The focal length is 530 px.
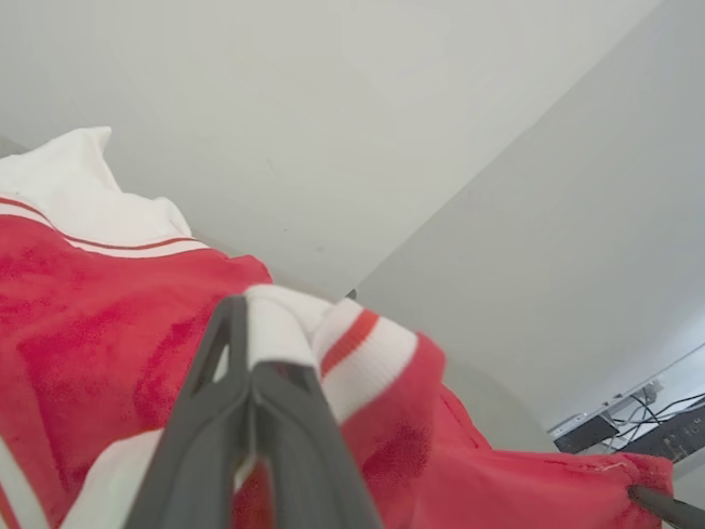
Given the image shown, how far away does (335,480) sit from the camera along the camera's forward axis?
6.4 cm

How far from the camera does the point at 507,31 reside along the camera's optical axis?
1.922 ft

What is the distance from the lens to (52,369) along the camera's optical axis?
0.612ft

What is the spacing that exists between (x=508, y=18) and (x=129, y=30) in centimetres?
39.2

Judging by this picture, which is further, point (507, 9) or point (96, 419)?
point (507, 9)

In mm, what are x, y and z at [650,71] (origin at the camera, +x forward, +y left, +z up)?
(658, -342, 226)

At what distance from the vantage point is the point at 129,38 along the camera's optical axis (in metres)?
0.449

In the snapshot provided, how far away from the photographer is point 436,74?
23.40 inches

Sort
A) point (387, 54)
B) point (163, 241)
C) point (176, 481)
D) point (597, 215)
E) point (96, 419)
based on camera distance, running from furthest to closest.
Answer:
1. point (597, 215)
2. point (387, 54)
3. point (163, 241)
4. point (96, 419)
5. point (176, 481)

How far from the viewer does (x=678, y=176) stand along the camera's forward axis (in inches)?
31.96

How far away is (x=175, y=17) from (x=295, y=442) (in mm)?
485

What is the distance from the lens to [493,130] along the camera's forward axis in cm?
68.1

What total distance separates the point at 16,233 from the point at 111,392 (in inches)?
3.56

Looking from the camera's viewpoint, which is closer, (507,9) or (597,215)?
(507,9)

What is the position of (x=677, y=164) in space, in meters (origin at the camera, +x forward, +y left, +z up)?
(0.791, -0.438, 0.139)

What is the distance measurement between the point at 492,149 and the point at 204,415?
681mm

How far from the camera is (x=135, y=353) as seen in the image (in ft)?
0.719

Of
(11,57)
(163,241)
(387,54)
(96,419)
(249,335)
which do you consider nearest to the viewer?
(249,335)

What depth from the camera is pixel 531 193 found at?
0.745m

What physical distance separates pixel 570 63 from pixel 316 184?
32.5 centimetres

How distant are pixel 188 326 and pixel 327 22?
0.378m

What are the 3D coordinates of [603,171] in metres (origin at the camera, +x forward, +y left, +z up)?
(0.759, -0.329, 0.126)

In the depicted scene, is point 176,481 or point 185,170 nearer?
point 176,481
